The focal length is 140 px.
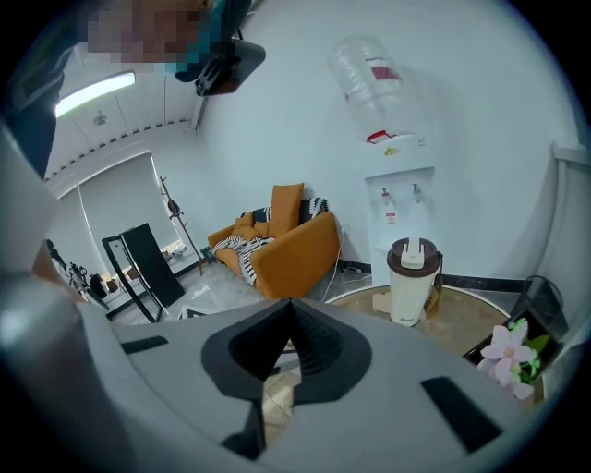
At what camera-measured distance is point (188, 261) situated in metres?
2.40

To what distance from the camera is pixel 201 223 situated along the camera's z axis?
2.49m

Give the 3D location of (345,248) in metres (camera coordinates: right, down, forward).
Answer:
(0.409, 0.131, 1.075)

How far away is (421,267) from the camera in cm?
15.7

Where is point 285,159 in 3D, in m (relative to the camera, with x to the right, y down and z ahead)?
(-0.077, -0.622, 1.098)

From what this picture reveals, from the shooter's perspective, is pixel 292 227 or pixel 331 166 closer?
pixel 331 166

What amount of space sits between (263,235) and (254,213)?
50.3cm

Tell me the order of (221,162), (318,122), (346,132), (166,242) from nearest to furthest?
1. (346,132)
2. (318,122)
3. (221,162)
4. (166,242)

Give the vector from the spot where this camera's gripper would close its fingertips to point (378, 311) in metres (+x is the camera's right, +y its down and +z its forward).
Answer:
(0.235, 0.164, 0.212)

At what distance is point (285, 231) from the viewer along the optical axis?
1106mm

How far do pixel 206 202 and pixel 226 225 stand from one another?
641mm

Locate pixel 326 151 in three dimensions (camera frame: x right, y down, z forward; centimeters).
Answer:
(20.9, -54.3, 83.6)

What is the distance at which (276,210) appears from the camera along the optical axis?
1.24 m

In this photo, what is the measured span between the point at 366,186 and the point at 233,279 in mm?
1817

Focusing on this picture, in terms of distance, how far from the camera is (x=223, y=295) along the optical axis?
1.46m

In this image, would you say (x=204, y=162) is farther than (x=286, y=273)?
Yes

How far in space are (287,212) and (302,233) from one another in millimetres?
342

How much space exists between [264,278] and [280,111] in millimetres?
1230

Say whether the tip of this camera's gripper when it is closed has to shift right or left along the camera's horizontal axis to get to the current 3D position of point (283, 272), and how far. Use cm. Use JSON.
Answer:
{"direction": "left", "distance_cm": 5.9}

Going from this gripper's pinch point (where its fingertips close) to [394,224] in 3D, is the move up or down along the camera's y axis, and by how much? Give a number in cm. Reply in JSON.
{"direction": "up", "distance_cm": 8.8}

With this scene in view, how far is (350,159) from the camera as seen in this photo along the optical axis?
757 mm

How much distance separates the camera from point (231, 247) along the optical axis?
1.52 metres

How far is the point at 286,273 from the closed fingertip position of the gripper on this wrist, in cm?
68.6

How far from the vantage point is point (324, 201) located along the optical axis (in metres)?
1.02

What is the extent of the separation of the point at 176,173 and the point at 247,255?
2.53m

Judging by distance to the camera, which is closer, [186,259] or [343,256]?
[343,256]

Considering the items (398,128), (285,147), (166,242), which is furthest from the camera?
(166,242)
